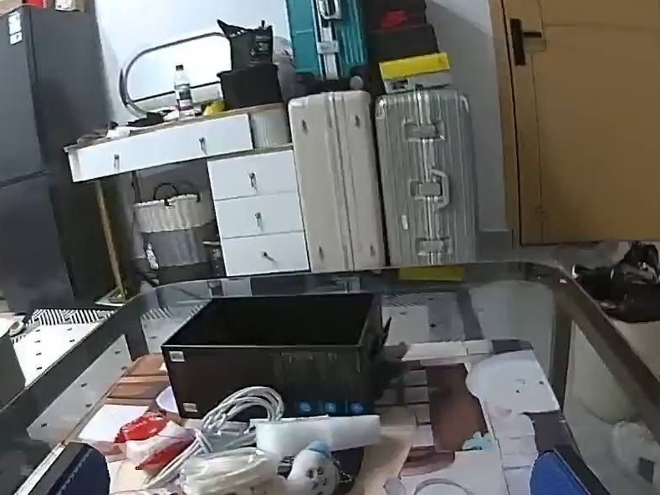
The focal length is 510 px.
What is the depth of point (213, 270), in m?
2.163
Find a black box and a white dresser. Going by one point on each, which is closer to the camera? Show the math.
Black box: pixel (317, 348), depth ≈ 39.2 cm
White dresser: pixel (261, 227), depth ≈ 197.5 cm
Compare the depths: 39.2 < 197.5
Closer to the camera: black box
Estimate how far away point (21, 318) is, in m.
2.191
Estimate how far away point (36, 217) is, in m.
2.042
